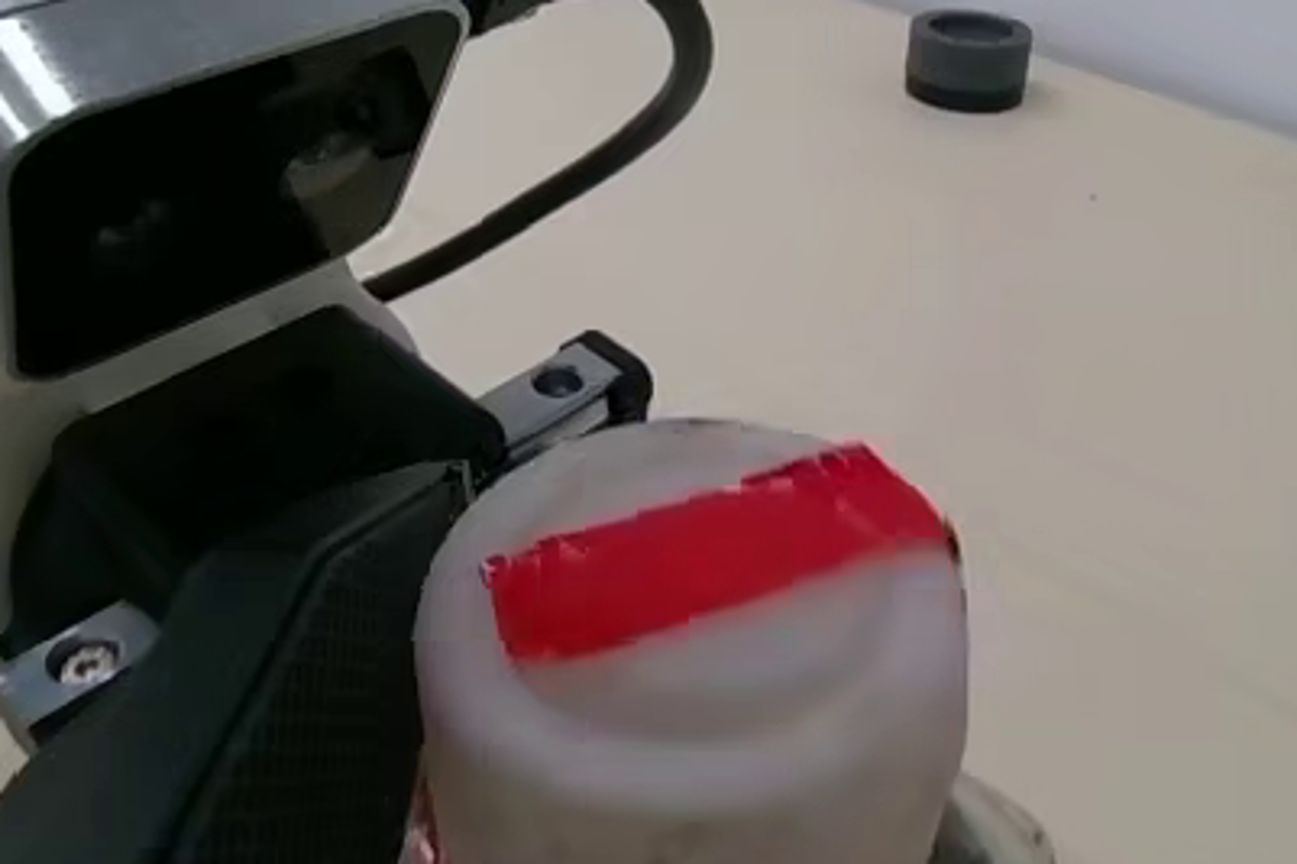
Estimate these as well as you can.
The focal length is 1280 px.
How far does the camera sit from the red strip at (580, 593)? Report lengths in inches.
I'd say 3.5 inches.

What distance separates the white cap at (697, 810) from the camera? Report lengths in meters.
About 0.083 meters.

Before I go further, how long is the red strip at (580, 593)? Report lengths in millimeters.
close to 32 millimeters

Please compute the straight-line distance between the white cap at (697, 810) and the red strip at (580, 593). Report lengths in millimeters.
My estimate is 17 millimeters.

